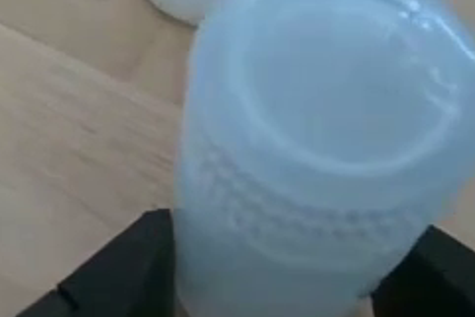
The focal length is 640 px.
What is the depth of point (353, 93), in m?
0.07
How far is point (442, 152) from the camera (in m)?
0.07
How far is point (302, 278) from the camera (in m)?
0.08
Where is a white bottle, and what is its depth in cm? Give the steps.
Location: (334, 142)
Edge pixels: (180, 144), (466, 179)
Size in the image = √((466 − 180)² + (179 − 144)²) = 288 px
True size ≈ 3.3 cm
Depth = focal length × true size ÷ size in the image = 640 × 3.3 ÷ 288 = 7.3 cm
